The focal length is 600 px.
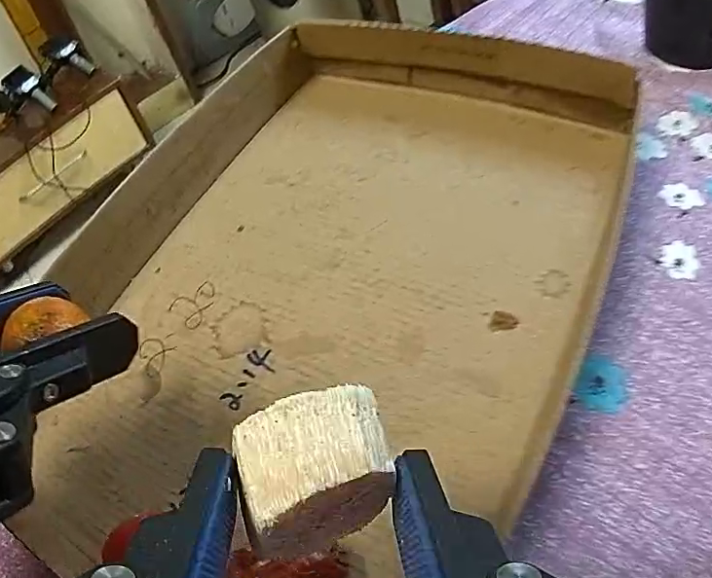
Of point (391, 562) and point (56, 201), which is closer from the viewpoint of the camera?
point (391, 562)

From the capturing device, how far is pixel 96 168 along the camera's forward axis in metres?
1.609

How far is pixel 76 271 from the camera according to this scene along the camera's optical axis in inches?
9.87

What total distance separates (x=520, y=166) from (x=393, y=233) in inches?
2.87

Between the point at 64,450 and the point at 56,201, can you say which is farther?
the point at 56,201

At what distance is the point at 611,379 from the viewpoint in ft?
0.672

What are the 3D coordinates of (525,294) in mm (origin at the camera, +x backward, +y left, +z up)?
(-232, -67, -2)

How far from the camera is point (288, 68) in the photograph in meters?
0.342

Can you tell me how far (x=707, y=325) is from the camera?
20.8 centimetres

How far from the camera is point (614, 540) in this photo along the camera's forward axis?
0.167 metres

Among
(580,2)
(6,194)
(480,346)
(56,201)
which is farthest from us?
(56,201)

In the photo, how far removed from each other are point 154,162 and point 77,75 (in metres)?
1.637

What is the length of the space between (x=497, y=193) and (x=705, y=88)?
168 millimetres

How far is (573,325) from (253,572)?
143 mm

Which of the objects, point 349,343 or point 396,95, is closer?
point 349,343

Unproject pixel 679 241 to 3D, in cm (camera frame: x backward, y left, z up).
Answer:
(-23.8, -14.3, 2.2)

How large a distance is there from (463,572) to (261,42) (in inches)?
94.22

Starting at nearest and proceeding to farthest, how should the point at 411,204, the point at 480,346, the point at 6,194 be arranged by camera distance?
1. the point at 480,346
2. the point at 411,204
3. the point at 6,194

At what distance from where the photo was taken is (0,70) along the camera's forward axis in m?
1.653

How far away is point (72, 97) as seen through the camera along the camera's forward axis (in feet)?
5.022

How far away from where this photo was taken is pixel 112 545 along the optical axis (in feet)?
0.542

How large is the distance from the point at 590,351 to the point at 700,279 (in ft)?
0.207

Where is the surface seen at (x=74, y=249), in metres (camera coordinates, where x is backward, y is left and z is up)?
(-0.249, 0.126, 0.019)
